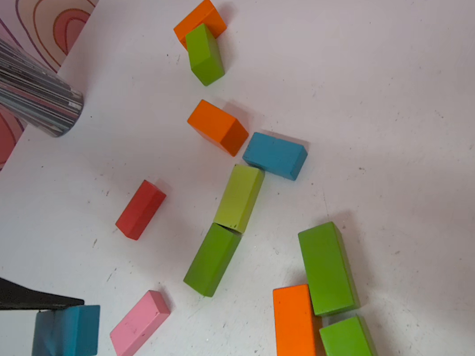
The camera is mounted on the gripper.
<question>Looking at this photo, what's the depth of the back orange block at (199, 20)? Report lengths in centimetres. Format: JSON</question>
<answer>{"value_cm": 37.9}</answer>
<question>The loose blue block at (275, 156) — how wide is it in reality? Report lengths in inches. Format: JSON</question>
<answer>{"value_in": 1.3}</answer>
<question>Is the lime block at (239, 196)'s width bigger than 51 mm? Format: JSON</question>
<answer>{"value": false}</answer>
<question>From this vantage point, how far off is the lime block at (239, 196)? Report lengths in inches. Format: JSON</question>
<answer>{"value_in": 11.5}</answer>
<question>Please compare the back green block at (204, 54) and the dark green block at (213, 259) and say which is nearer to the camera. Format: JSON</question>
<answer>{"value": "dark green block"}</answer>
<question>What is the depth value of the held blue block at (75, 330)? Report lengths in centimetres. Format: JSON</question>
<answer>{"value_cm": 19.0}</answer>
